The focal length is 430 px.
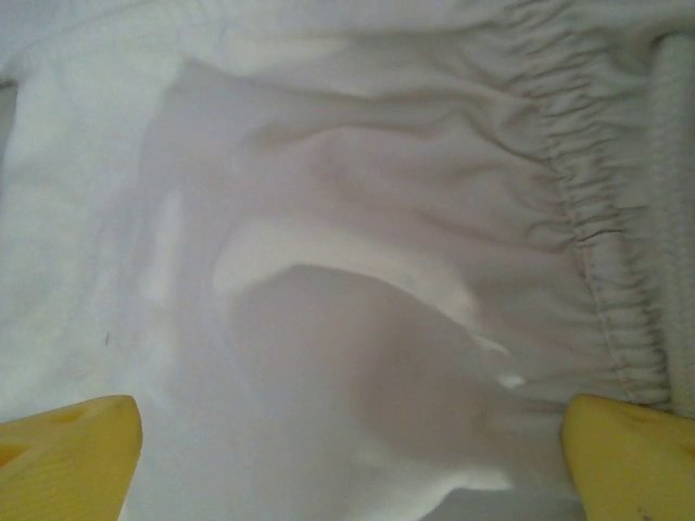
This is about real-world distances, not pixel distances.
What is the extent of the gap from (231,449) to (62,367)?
0.100 meters

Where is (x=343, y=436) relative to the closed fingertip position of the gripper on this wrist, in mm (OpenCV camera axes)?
(-3, 18, 32)

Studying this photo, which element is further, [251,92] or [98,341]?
[98,341]

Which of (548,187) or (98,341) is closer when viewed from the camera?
(548,187)

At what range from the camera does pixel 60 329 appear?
19.1cm

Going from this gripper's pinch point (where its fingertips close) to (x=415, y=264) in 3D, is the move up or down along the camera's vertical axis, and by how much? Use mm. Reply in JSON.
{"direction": "up", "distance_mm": 33}

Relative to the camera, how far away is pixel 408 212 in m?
0.118

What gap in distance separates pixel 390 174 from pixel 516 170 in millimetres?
33

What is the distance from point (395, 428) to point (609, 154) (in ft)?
0.284

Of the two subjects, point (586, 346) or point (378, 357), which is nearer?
point (586, 346)

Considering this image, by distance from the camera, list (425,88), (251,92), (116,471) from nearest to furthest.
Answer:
(116,471)
(425,88)
(251,92)

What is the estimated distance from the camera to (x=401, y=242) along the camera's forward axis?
0.117 meters

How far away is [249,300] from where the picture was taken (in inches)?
5.58

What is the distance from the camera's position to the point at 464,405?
0.361ft

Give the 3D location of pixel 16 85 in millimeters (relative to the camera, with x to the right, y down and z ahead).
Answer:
(-147, -75, 185)

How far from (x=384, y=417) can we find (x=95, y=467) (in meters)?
0.071

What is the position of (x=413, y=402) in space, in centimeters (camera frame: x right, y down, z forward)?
(1.7, 4.0, 11.7)

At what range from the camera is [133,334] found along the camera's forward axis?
17.2cm

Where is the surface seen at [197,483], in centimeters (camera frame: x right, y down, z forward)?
(-5.7, 8.4, 15.5)

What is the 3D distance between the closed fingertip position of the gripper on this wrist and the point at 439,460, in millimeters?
33

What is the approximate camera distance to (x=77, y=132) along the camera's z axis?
179 mm

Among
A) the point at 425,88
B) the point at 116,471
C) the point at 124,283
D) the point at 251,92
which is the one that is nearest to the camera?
the point at 116,471

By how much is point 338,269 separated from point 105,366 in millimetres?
120

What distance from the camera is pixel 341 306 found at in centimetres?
12.7

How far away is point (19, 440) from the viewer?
7.1 centimetres

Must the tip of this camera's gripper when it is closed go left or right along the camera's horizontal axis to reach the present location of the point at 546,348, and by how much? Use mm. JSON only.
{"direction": "right", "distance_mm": 45}

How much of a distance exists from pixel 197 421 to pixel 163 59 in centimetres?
13.3
